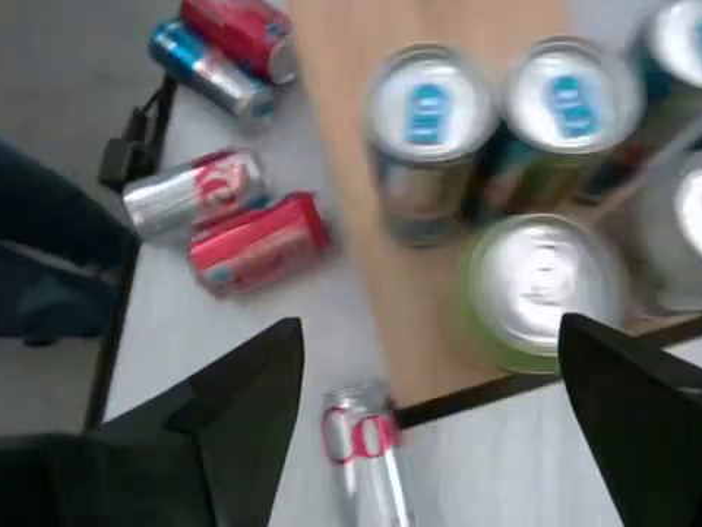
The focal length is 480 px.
Would a line sliding down from the top of the photo reach the silver Diet Coke can near 204,191 before the blue-tabbed can near 196,65? no
Would the red can near 262,246 have a bigger row number than the blue-tabbed can near 196,65 in an image array where row 0 is the top? yes
